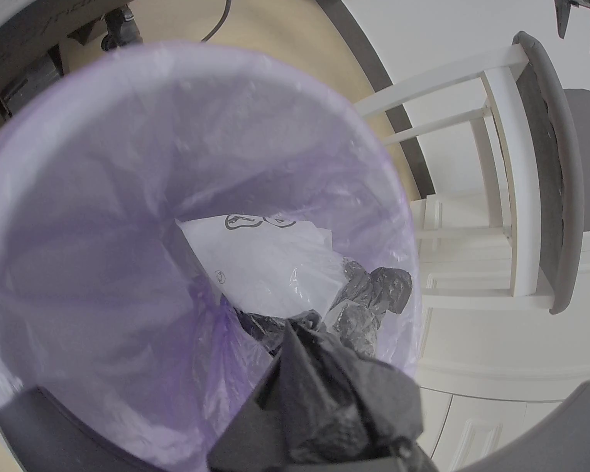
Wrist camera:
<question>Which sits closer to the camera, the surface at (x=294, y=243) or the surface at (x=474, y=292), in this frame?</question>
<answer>The surface at (x=294, y=243).</answer>
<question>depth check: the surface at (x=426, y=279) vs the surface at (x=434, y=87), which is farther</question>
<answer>The surface at (x=426, y=279).</answer>
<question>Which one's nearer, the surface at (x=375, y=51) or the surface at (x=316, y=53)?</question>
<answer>The surface at (x=316, y=53).</answer>
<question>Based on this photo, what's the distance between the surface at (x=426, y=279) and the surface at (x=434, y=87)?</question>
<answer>57 centimetres.</answer>
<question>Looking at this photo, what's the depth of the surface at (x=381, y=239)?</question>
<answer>15 centimetres.</answer>
